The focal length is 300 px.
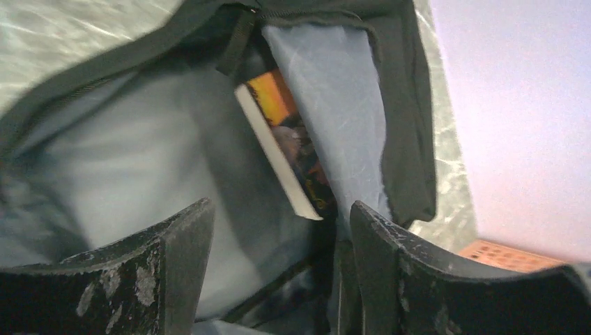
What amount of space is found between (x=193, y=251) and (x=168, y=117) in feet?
0.582

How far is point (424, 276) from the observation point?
0.066 meters

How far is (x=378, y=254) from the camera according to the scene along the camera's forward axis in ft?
0.328

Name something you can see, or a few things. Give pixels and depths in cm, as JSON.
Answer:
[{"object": "book", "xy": [282, 143], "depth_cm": 24.3}]

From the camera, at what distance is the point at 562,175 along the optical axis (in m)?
0.473

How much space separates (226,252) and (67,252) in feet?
0.430

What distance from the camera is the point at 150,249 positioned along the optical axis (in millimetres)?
84

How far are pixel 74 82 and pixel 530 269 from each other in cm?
68.1

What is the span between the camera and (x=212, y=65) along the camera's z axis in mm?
277

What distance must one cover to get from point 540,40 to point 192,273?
531mm

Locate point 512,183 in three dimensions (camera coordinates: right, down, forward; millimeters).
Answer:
(394, 25, 538)

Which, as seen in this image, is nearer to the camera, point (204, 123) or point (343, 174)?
point (343, 174)

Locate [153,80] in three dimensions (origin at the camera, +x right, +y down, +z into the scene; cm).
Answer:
(-11.7, -7.4, 24.8)

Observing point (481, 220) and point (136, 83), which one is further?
point (481, 220)

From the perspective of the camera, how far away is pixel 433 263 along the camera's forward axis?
7.2 cm

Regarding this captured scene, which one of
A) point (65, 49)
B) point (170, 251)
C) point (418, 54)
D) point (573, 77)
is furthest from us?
point (573, 77)

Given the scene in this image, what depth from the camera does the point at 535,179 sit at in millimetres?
505

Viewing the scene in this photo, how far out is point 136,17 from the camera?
0.256m
